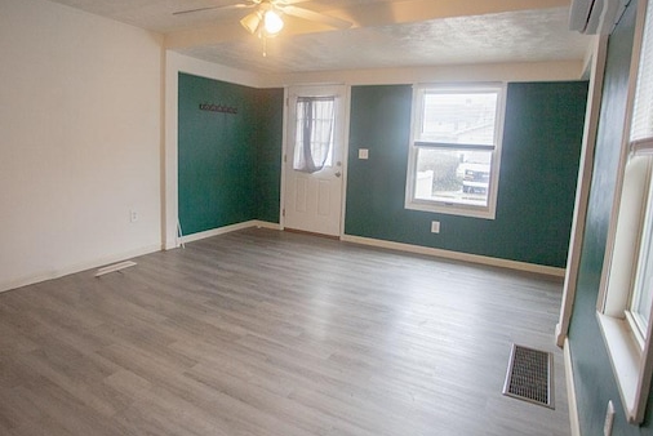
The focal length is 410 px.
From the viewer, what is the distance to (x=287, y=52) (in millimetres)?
4158

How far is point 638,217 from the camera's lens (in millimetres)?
1578

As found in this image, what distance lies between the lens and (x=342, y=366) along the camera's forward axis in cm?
242

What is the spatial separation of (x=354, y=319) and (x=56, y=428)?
188 cm

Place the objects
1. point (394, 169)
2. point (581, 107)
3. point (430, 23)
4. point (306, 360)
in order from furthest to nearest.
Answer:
point (394, 169)
point (581, 107)
point (430, 23)
point (306, 360)

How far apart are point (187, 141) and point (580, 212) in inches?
158

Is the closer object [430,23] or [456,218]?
[430,23]

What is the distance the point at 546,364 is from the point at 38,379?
289 centimetres

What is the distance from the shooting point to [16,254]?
10.8ft

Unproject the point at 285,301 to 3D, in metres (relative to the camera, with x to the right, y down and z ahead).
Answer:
(-0.33, 0.67, 3.35)

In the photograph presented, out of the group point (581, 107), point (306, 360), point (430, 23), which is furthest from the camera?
point (581, 107)

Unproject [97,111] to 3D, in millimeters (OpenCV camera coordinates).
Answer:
(-2142, -998, 3728)

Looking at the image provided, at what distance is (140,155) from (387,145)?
2.86 m

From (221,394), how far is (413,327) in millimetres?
1449

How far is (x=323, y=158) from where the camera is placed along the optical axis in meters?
5.48

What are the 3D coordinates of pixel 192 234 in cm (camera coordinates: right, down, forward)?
(-166, 19, 506)

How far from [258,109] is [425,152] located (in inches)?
99.6

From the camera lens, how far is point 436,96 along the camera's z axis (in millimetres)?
4725

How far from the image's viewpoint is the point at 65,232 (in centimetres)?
364

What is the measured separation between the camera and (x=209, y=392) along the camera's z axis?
213cm

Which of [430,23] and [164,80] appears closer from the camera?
[430,23]

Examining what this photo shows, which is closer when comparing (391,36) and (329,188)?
(391,36)

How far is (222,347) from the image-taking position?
2.58 m
